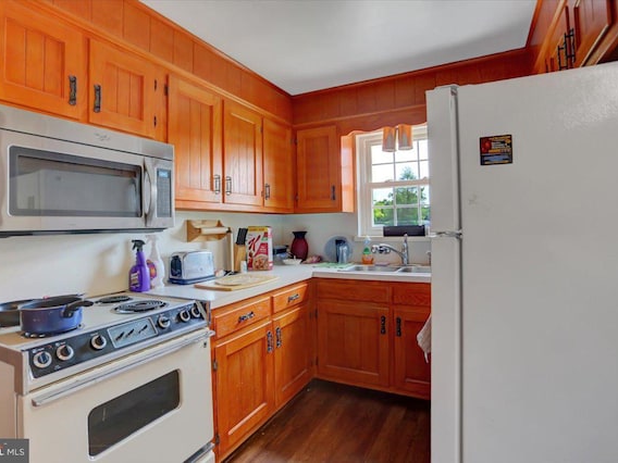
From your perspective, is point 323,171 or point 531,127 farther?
point 323,171

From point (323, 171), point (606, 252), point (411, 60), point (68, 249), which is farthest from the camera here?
point (323, 171)

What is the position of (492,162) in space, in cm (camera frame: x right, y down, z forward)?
(61, -23, 119)

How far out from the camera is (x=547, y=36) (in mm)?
1847

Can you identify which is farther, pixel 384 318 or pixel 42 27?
pixel 384 318

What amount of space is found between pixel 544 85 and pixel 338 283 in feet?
5.71

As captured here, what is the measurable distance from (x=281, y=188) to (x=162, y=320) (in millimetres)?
1725

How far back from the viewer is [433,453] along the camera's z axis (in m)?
1.27

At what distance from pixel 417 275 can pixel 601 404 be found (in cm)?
131

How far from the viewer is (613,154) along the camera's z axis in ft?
3.49

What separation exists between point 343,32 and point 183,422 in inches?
86.4

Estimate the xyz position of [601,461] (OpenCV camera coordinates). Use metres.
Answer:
(0.88, 0.70, 1.09)

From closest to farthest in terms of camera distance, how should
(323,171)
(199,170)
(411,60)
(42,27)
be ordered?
(42,27), (199,170), (411,60), (323,171)

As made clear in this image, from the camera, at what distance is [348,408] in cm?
239

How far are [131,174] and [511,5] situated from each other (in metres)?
2.13

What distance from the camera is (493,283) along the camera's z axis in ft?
3.91

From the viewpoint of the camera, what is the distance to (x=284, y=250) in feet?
10.7

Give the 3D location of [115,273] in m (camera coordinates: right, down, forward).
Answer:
(-1.04, 0.23, 1.90)

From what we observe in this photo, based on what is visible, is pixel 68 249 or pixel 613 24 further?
pixel 68 249

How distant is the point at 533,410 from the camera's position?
3.77 feet

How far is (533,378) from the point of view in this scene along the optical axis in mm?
1148

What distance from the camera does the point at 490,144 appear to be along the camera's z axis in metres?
1.19

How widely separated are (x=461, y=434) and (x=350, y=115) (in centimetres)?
239
